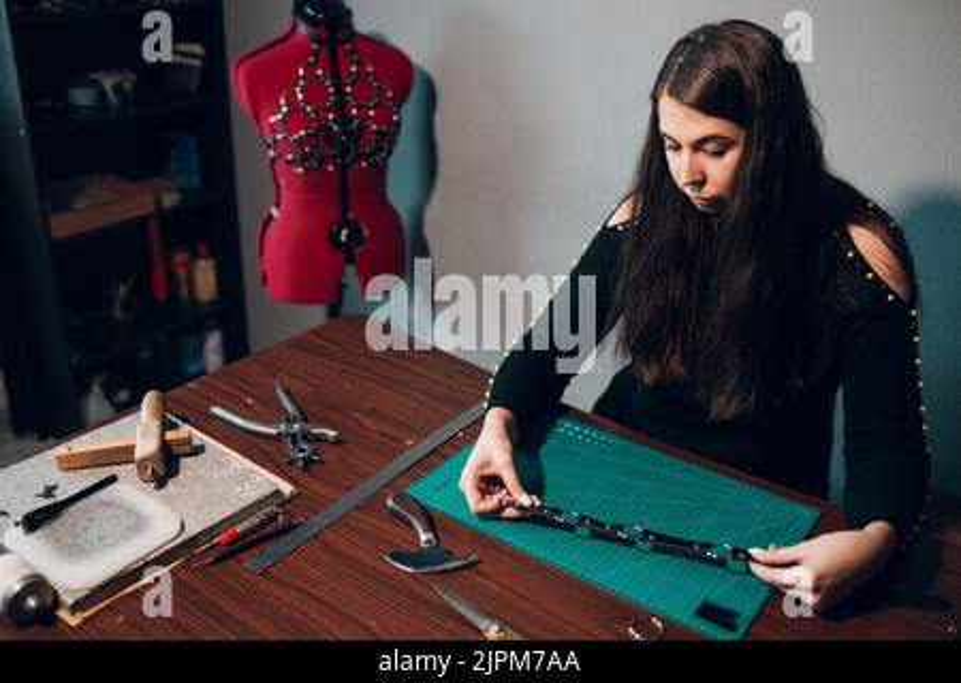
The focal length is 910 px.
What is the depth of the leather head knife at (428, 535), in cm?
113.5
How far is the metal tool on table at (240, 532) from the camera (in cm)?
117.0
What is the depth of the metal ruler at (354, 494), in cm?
125.1
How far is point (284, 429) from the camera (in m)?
1.364
